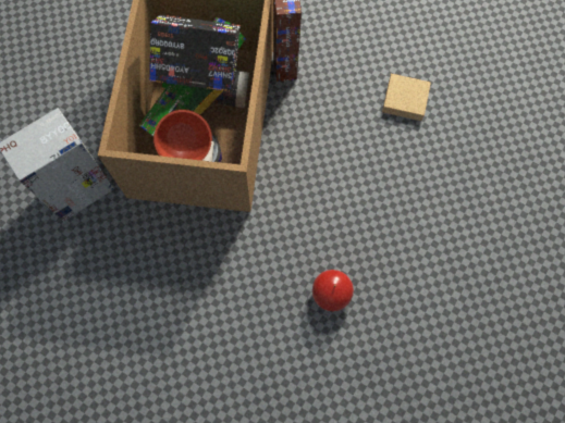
**Tell me the distance between the camera and the box at (286, 32). (Unit: inches) A rough figure will do. Just the number.**
36

**Depth-wise, pixel (437, 365) or pixel (530, 99): which comes first?**
pixel (437, 365)

**I want to know how far the bowl at (183, 136) is from the camera. (Unit: inches) A rough figure will do. Just the number.**
36

